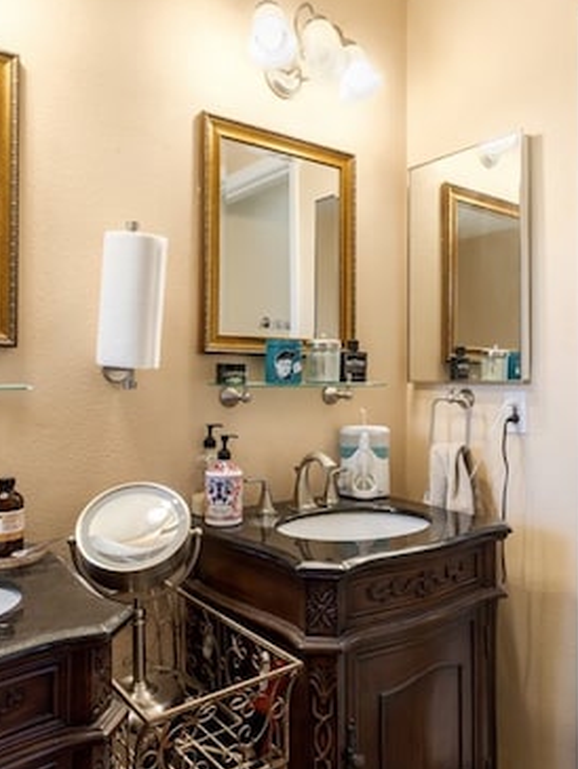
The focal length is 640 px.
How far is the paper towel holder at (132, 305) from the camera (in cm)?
136.8
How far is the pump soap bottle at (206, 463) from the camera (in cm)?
162.1
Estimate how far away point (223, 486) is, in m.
1.51
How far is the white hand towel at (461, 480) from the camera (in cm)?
177.1
